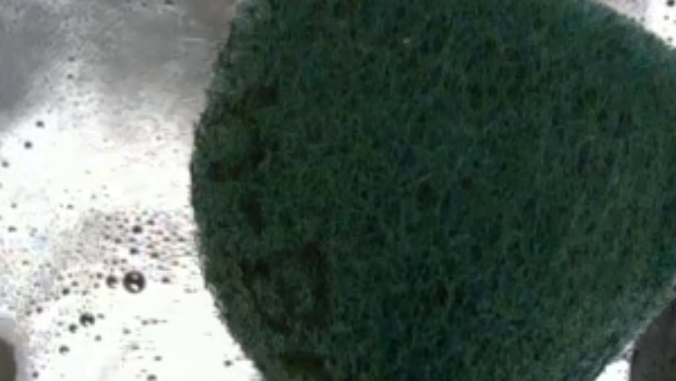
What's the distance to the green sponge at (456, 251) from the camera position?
Along the camera's viewing axis, the green sponge at (456, 251) is 7.4 centimeters out.
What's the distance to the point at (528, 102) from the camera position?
Along the camera's viewing axis, the point at (528, 102) is 7.4 centimeters out.
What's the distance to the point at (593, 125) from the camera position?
Along the camera's viewing axis, the point at (593, 125) is 7.4 centimeters out.
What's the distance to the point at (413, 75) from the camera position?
Along the camera's viewing axis, the point at (413, 75) is 7.4 centimeters out.
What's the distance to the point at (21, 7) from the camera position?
Along the camera's viewing axis, the point at (21, 7) is 16.1 centimeters out.
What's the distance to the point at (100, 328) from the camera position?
Along the camera's viewing axis, the point at (100, 328) is 17.1 centimeters out.
